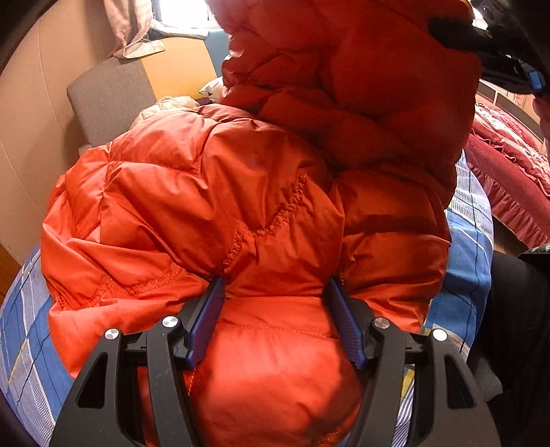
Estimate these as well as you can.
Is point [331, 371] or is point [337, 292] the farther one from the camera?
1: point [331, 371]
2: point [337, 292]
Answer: 2
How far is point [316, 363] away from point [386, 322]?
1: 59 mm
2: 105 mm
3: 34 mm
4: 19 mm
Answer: 3
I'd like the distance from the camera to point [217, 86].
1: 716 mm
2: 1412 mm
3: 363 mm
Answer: 1
